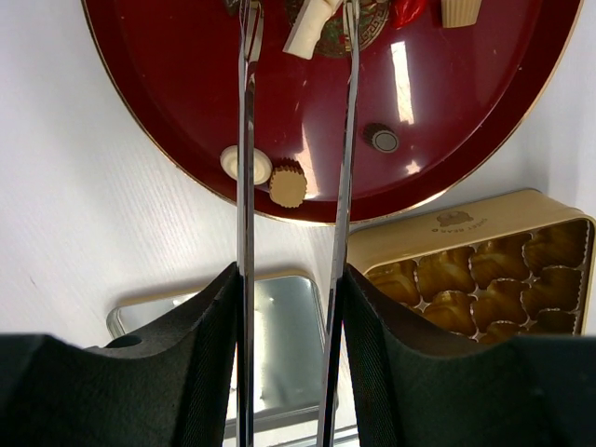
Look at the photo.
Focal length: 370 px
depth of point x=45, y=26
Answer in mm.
Approx. 230 mm.
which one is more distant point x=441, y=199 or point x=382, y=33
Point x=441, y=199.
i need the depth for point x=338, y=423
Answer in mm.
Approx. 405 mm.
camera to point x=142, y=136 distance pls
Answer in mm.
Approx. 262 mm.
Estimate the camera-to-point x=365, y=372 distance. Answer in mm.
Approx. 92 mm.
